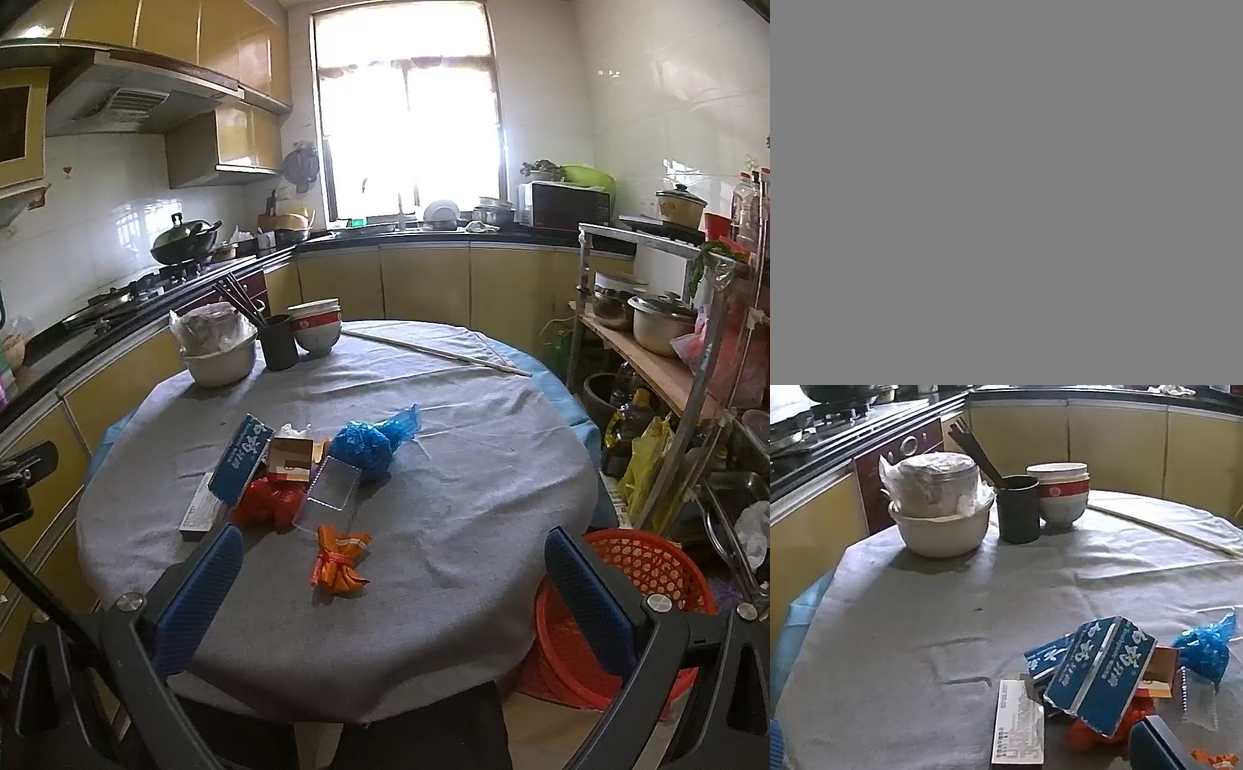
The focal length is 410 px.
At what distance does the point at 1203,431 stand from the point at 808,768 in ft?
5.829

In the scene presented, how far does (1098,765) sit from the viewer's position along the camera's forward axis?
334 mm

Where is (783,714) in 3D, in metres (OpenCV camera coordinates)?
(-0.242, 0.150, 0.380)

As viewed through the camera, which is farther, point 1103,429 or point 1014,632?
point 1103,429

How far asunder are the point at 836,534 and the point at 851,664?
0.452m

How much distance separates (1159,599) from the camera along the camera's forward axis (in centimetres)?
55.2

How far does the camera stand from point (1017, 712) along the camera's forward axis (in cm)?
37.4

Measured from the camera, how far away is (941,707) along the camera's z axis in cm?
39.9

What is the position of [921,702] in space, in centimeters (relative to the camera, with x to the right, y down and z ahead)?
(-8.8, 13.1, 40.5)

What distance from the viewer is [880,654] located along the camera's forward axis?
471 mm

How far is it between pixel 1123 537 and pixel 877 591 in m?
0.442

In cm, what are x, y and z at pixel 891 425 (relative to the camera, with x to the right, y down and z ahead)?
(-30.0, -41.4, 101.4)

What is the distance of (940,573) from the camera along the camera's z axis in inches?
24.96

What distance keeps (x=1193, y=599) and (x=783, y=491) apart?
0.696m

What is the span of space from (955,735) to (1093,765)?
135mm

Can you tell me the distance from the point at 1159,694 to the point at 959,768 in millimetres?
193

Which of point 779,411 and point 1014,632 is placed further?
point 779,411

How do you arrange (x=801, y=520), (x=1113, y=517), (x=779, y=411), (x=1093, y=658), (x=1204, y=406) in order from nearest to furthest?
(x=1093, y=658)
(x=801, y=520)
(x=1113, y=517)
(x=779, y=411)
(x=1204, y=406)

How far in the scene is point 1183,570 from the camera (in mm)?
618

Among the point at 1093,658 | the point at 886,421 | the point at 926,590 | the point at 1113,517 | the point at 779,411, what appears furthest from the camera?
the point at 779,411

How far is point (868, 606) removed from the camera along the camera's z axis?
56.0 centimetres

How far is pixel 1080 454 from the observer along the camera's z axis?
5.499ft
